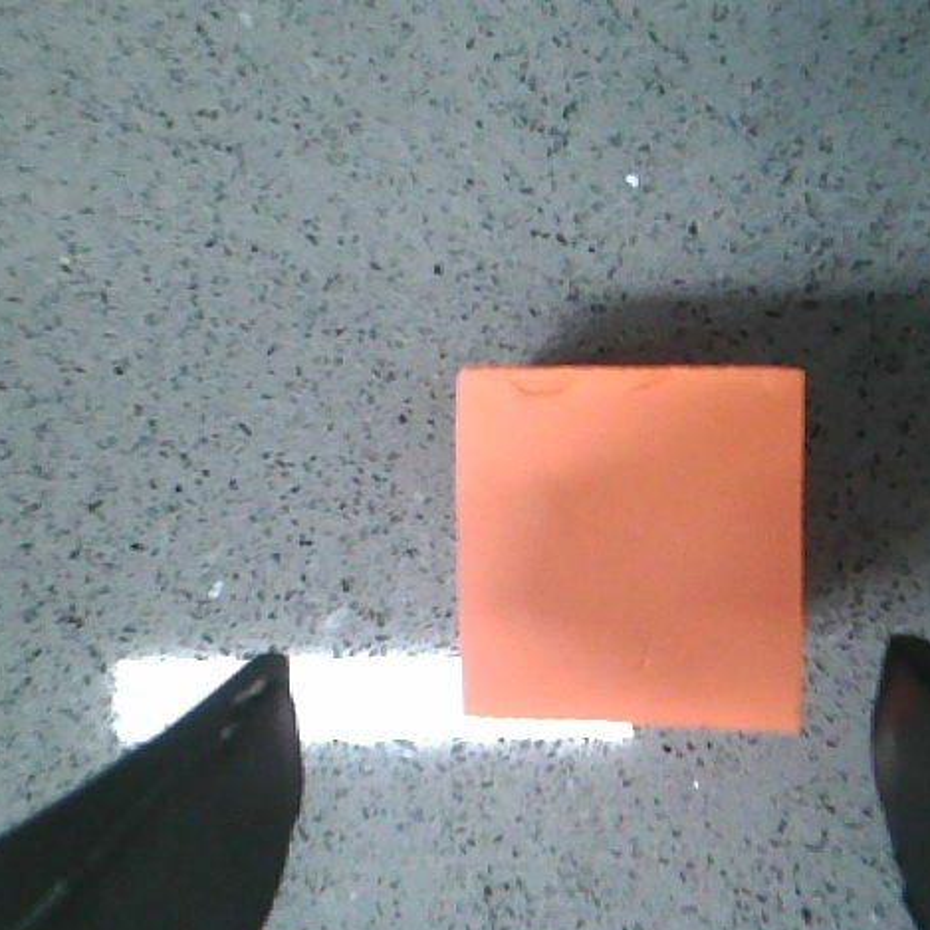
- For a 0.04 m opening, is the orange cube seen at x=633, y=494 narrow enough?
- Nope
